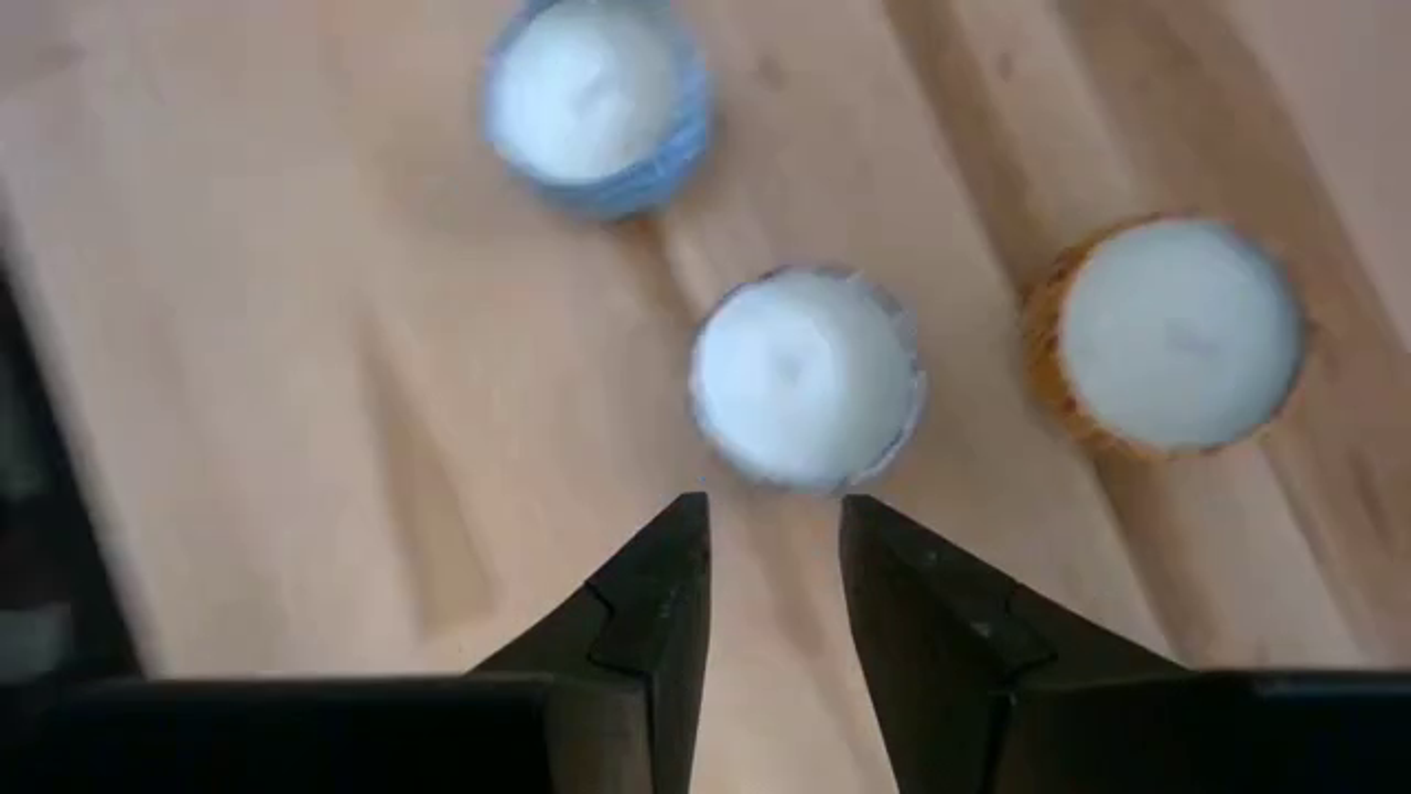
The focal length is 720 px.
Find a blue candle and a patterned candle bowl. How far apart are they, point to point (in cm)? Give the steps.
Blue candle: pixel (596, 100), depth: about 19.4 cm
Patterned candle bowl: pixel (805, 380), depth: about 18.2 cm
Gap in the image plane: about 9.5 cm
Depth gap = 19.4 - 18.2 = 1.2 cm
Distance = sqrt(gap in the image plane^2 + depth gap^2) = sqrt(9.5^2 + 1.2^2) = 9.6 cm
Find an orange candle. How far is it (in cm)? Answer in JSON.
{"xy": [1165, 331], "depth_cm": 17.0}
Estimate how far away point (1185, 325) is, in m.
0.17
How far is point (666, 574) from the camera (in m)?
0.08
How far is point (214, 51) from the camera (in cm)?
25.5
